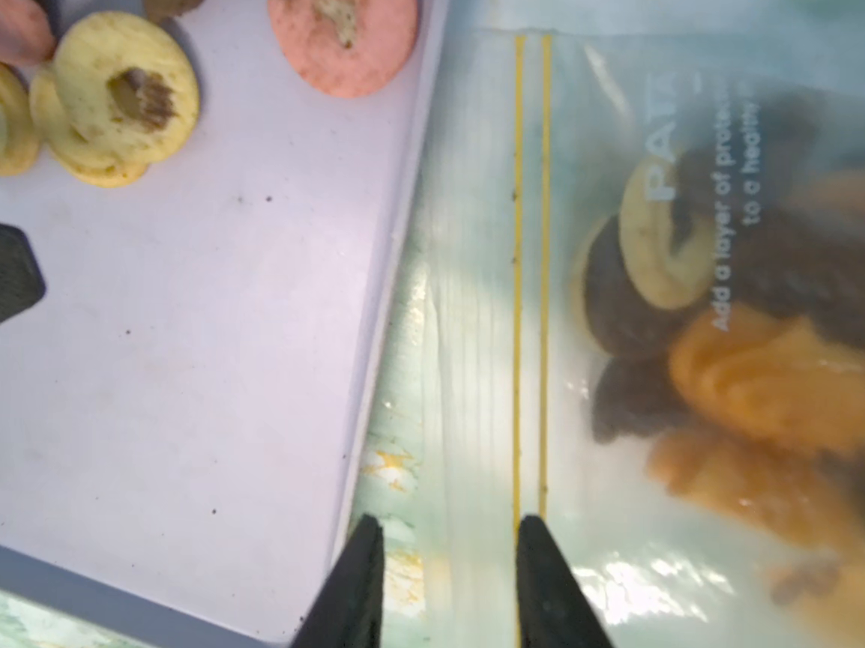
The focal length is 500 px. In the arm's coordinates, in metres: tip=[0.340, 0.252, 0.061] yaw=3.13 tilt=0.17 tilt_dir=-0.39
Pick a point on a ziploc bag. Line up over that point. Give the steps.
Ziploc bag: pixel (749, 386)
Spot straight below the gripper: (466, 381)
Offset right in the image ≈ 0.057 m
Offset up in the image ≈ 0.025 m
Image right, in the arm's axes = (cos(yaw), sin(yaw)) = (cos(3.13), sin(3.13)) = (-1.000, 0.012)
Image up, in the arm's axes = (-sin(yaw), cos(yaw)) = (-0.012, -1.000)
Move = offset right × image right + offset up × image up = 0.057 × (-1.000, 0.012) + 0.025 × (-0.012, -1.000) = (-0.057, -0.024) m
Target = tip + move = (0.340, 0.252) + (-0.057, -0.024) = (0.283, 0.228) m
Distance to move = √((-0.057)² + (-0.024)²) = 0.062 m
Lined up to begin with (within 0.02 m)? 0.062 ≥ 0.02, so no
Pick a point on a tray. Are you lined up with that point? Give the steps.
Tray: pixel (115, 461)
Spot straight below the gripper: (466, 381)
Offset right in the image ≈ -0.126 m
Offset up in the image ≈ -0.049 m
Image right, in the arm's axes = (cos(yaw), sin(yaw)) = (cos(3.13), sin(3.13)) = (-1.000, 0.012)
Image up, in the arm's axes = (-sin(yaw), cos(yaw)) = (-0.012, -1.000)
Move = offset right × image right + offset up × image up = -0.126 × (-1.000, 0.012) + (-0.049) × (-0.012, -1.000) = (0.127, 0.047) m
Target = tip + move = (0.340, 0.252) + (0.127, 0.047) = (0.467, 0.299) m
Distance to move = √(0.127² + 0.047²) = 0.135 m
Lined up (within 0.02 m)? 0.135 ≥ 0.02, so no
